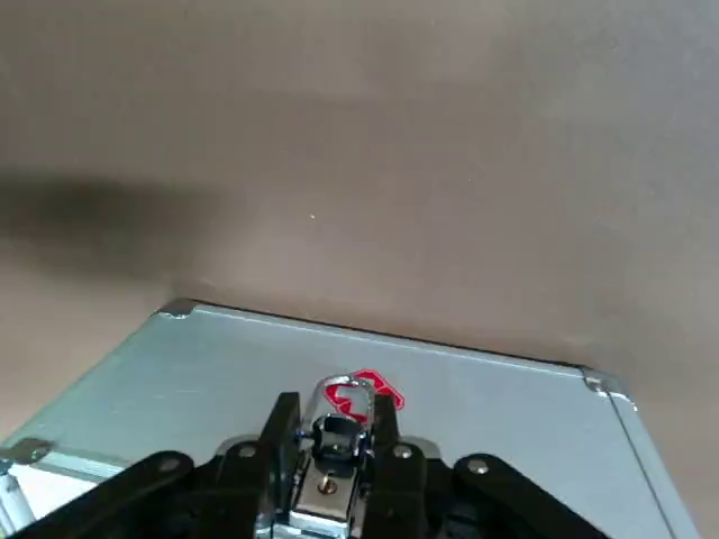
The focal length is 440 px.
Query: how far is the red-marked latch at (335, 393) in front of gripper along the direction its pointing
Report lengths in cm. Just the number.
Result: 3
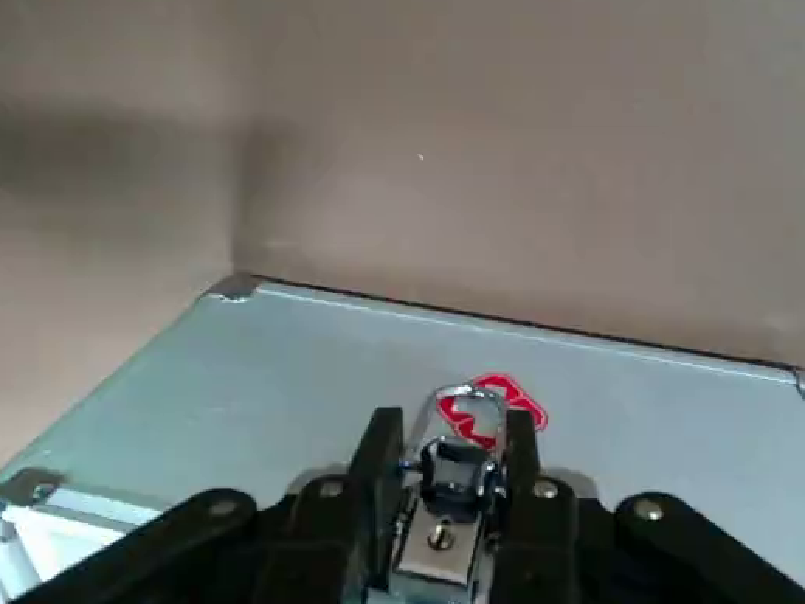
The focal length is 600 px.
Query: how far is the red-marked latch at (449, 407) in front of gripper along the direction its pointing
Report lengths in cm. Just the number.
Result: 3
